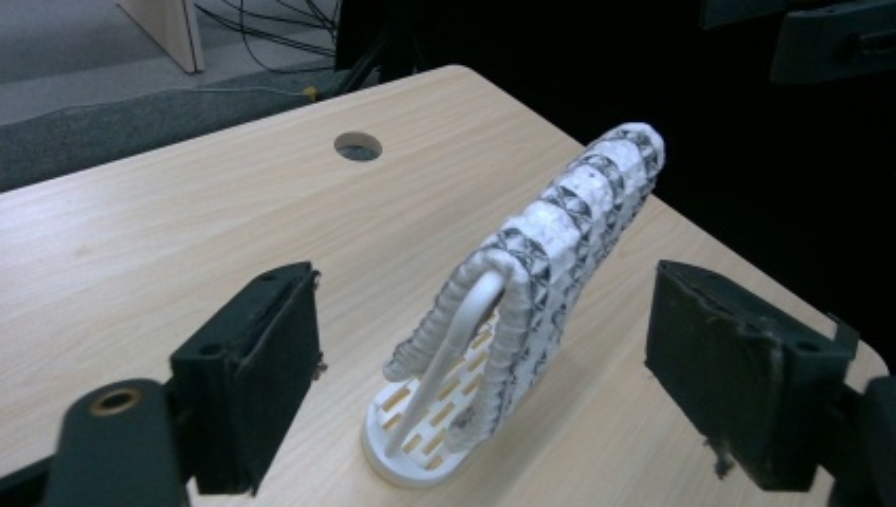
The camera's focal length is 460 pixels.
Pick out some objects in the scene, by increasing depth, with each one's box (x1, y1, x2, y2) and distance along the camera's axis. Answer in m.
white patterned cloth: [382, 123, 666, 452], 0.150 m
white plastic stand: [361, 270, 505, 488], 0.216 m

